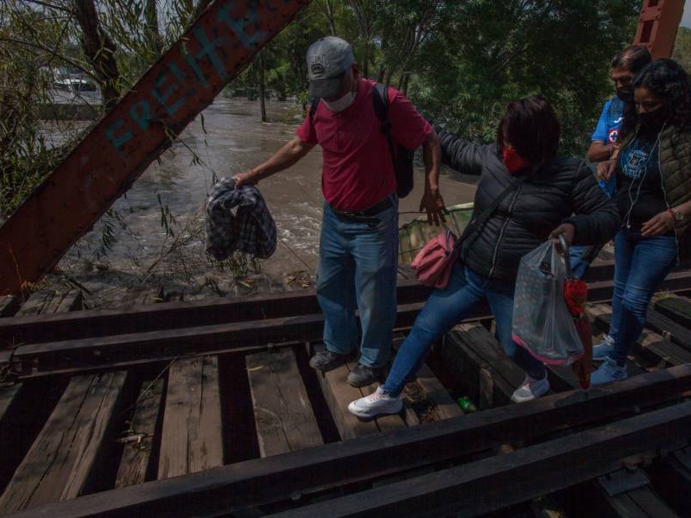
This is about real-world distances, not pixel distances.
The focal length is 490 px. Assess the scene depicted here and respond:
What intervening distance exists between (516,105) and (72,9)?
3.79 m

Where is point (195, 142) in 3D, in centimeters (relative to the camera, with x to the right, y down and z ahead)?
(-643, -503, 2110)

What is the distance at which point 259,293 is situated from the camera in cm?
374

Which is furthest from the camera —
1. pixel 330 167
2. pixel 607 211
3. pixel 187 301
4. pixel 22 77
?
pixel 22 77

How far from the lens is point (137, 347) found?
3.12 metres

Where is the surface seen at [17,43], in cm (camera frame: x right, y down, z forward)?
(-269, -177, 408)

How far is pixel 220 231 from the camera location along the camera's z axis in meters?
3.07

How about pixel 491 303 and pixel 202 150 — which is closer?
pixel 491 303

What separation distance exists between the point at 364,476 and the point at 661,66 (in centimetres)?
251

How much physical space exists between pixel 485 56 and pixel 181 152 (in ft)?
38.4

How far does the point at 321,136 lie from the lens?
2.67 meters

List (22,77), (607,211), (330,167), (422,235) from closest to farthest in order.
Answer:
(607,211), (330,167), (22,77), (422,235)

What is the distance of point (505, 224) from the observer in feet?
7.65

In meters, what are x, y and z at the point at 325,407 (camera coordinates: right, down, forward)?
(-0.14, 1.07, 3.49)

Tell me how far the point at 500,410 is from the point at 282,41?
3147 centimetres

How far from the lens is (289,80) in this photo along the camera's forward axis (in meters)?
42.5

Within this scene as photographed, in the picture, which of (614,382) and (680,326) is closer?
(614,382)

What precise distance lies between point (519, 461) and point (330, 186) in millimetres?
1663

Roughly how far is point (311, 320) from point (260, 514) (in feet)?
4.56

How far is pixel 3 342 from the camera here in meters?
3.22

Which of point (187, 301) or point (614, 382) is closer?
point (614, 382)

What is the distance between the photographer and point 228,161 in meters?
17.1

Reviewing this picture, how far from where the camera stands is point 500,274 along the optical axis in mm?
2364
